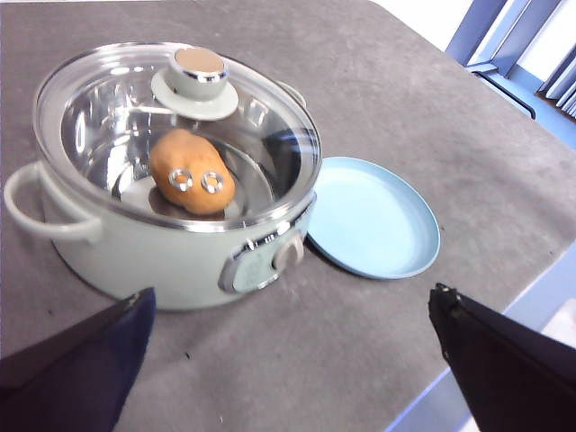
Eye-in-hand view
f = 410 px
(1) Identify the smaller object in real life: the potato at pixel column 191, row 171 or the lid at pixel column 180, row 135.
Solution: The potato
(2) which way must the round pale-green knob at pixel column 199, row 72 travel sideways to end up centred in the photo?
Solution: Right
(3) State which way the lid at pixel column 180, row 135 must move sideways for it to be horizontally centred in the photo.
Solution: Right
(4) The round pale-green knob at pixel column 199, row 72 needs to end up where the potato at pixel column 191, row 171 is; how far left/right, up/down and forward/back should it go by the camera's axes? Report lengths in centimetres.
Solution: Left 2.0 centimeters, down 7.0 centimeters and forward 5.4 centimeters
